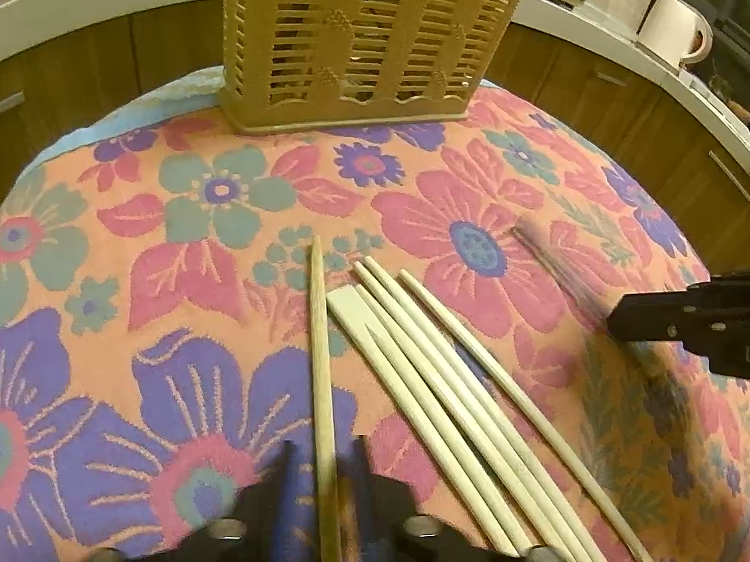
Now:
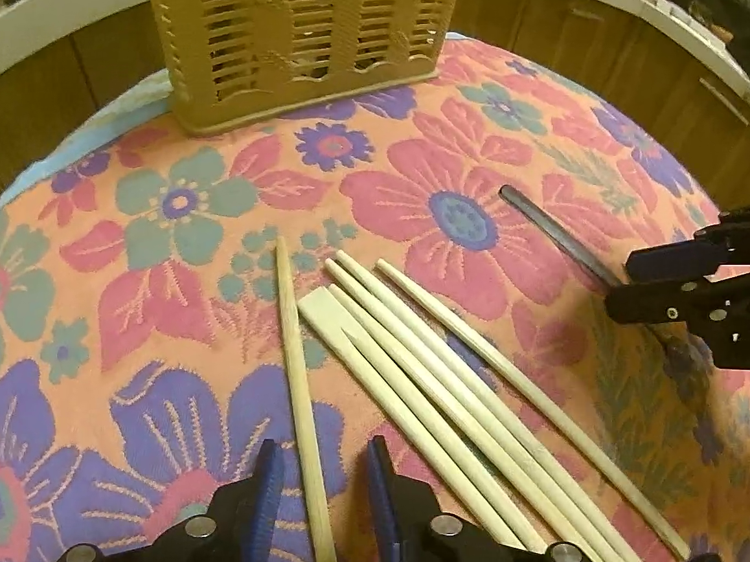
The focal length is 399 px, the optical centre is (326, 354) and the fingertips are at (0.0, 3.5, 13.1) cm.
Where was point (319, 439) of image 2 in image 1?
[335, 421]
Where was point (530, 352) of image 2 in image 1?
[527, 371]
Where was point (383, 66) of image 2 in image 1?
[421, 100]
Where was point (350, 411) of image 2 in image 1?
[365, 399]
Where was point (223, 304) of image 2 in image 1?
[255, 287]
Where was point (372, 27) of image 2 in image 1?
[418, 63]
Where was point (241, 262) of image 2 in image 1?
[275, 252]
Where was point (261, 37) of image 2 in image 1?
[320, 53]
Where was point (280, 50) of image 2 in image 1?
[335, 69]
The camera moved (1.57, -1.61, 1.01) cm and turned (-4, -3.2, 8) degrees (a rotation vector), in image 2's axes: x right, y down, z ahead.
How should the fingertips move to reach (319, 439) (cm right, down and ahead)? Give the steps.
In image 1: (335, 421)
Lens distortion: small
With the camera's turn undone = (335, 421) rotated by (4, 3.2, -8) degrees = (364, 389)
Shift in y = 389 - 439 = -50 px
Pixels from centre = 389 - 354 = 35 px
Depth = (focal length * move down - pixels from centre * move ahead) / shift = (399 * (-1.61) - 35 * 1.01) / (-50) = (-642.39 - 35.35) / (-50) = -677.74 / (-50) = 13.6 cm
Right of the camera = (x - centre x) * depth / focal length = (319 - 326) * 13.6 / 399 = -0.2 cm
Down from the camera = (y - centre y) * depth / focal length = (439 - 354) * 13.6 / 399 = 2.9 cm
From the fingertips = (right, down, depth) - fingertips = (-0.2, 2.9, 13.6) - (0.0, 3.5, 13.1) = (-0.2, -0.6, 0.5) cm
Between the fingers? maybe
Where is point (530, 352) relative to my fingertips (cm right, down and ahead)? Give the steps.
In image 1: (527, 371)
Lens distortion: significant, but it mostly cancels in the depth
With the camera's turn undone = (527, 371) rotated by (4, 3.2, -8) degrees = (555, 313)
Shift in y = 313 - 352 = -39 px
Pixels from centre = 313 - 354 = -41 px
Depth = (focal length * move down - pixels from centre * move ahead) / shift = (399 * (-1.61) - (-41) * 1.01) / (-39) = (-642.39 - (-41.41)) / (-39) = -600.98 / (-39) = 15.4 cm
Right of the camera ~ 8.7 cm
Down from the camera ~ -0.1 cm
From the fingertips = (right, down, depth) - fingertips = (8.7, -0.1, 15.4) - (0.0, 3.5, 13.1) = (8.7, -3.6, 2.3) cm
Between the fingers? no
